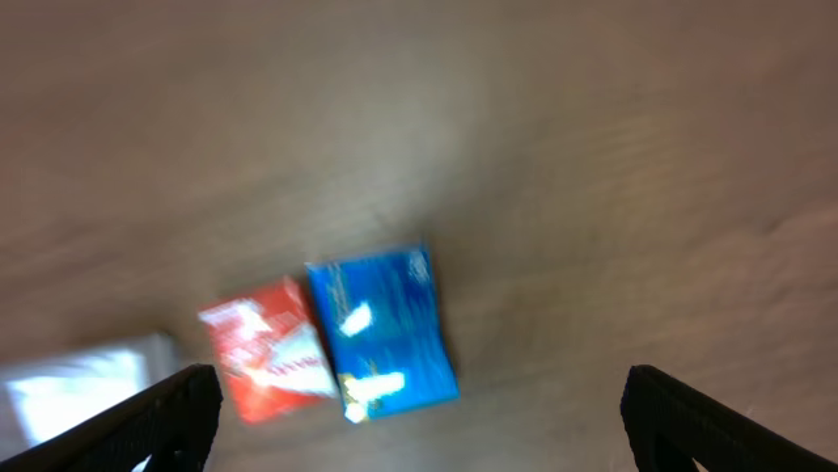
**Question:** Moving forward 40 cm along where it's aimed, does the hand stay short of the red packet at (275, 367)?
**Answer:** no

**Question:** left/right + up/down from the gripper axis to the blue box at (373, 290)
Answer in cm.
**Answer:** left: 3.0 cm, down: 8.5 cm

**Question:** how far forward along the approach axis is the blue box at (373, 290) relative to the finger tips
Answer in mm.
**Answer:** 177 mm

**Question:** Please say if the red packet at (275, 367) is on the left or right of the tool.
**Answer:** left

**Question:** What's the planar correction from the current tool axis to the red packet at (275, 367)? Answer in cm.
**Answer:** left: 9.9 cm, down: 13.6 cm

